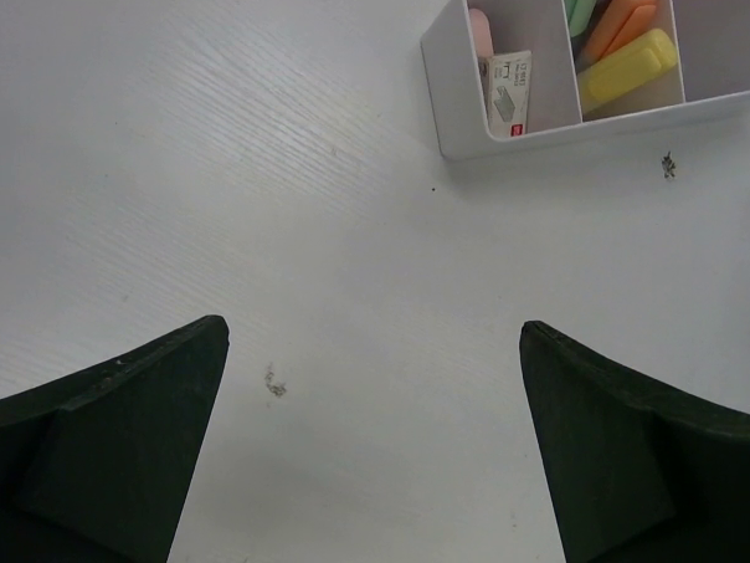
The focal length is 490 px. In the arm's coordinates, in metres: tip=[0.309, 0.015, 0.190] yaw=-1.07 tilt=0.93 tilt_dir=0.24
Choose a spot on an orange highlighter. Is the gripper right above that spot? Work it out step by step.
Orange highlighter: at (626, 19)
Where the gripper would land: (295, 298)
Error right in the picture ≈ 0.163 m
Error up in the picture ≈ 0.155 m
Picture right, in the arm's axes = (cos(yaw), sin(yaw)) = (cos(-1.07), sin(-1.07)) = (0.480, -0.877)
Picture up, in the arm's axes = (-sin(yaw), cos(yaw)) = (0.877, 0.480)
Move = error right × picture right + error up × picture up = 0.163 × (0.480, -0.877) + 0.155 × (0.877, 0.480) = (0.214, -0.069) m
Goal = tip + move = (0.309, 0.015) + (0.214, -0.069) = (0.523, -0.054) m
Distance to move = √(0.214² + (-0.069)²) = 0.225 m
Lined up (within 0.02 m)? 0.225 ≥ 0.02, so no
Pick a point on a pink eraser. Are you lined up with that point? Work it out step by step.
Pink eraser: at (481, 25)
Where the gripper would land: (295, 298)
Error right in the picture ≈ 0.105 m
Error up in the picture ≈ 0.168 m
Picture right, in the arm's axes = (cos(yaw), sin(yaw)) = (cos(-1.07), sin(-1.07)) = (0.480, -0.877)
Picture up, in the arm's axes = (-sin(yaw), cos(yaw)) = (0.877, 0.480)
Move = error right × picture right + error up × picture up = 0.105 × (0.480, -0.877) + 0.168 × (0.877, 0.480) = (0.198, -0.011) m
Goal = tip + move = (0.309, 0.015) + (0.198, -0.011) = (0.507, 0.004) m
Distance to move = √(0.198² + (-0.011)²) = 0.198 m
Lined up (within 0.02 m)? 0.198 ≥ 0.02, so no
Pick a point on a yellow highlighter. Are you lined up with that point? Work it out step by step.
Yellow highlighter: at (648, 56)
Where the gripper would land: (295, 298)
Error right in the picture ≈ 0.167 m
Error up in the picture ≈ 0.130 m
Picture right, in the arm's axes = (cos(yaw), sin(yaw)) = (cos(-1.07), sin(-1.07)) = (0.480, -0.877)
Picture up, in the arm's axes = (-sin(yaw), cos(yaw)) = (0.877, 0.480)
Move = error right × picture right + error up × picture up = 0.167 × (0.480, -0.877) + 0.130 × (0.877, 0.480) = (0.194, -0.084) m
Goal = tip + move = (0.309, 0.015) + (0.194, -0.084) = (0.503, -0.069) m
Distance to move = √(0.194² + (-0.084)²) = 0.211 m
Lined up (within 0.02 m)? 0.211 ≥ 0.02, so no
